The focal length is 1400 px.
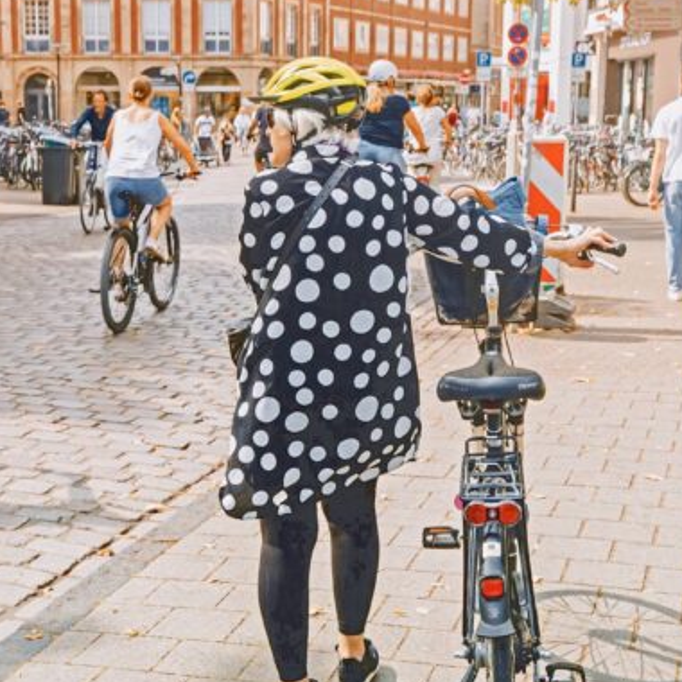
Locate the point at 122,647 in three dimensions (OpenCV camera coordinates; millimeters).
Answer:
(-690, 968, 4411)

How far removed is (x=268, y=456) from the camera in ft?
11.5

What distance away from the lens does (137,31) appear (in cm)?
7297

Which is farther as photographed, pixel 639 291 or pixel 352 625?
pixel 639 291

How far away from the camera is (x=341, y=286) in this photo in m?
3.50

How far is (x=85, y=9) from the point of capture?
7307cm

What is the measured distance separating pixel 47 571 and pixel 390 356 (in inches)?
85.3

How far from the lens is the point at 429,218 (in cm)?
356

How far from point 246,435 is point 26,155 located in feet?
85.5

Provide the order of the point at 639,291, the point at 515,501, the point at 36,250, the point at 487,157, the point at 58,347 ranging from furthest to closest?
the point at 487,157 → the point at 36,250 → the point at 639,291 → the point at 58,347 → the point at 515,501

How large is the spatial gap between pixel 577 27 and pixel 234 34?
91.2ft

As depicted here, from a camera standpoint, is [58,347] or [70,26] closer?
[58,347]

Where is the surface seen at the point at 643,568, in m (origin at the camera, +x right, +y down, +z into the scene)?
(1.10, 0.83, 5.19)

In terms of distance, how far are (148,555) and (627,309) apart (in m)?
7.21

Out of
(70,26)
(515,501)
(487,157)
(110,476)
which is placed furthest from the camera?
(70,26)

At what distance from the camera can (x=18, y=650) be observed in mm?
4374

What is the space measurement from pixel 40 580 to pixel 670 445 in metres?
3.41

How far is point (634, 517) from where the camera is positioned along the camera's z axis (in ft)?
19.1

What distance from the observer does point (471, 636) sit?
3.57 m

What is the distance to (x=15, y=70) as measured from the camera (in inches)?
2891

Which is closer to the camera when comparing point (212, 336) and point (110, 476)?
point (110, 476)

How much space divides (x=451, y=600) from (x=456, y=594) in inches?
2.4

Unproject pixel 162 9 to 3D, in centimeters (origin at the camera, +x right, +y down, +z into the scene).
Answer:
(-930, -1726, 7273)
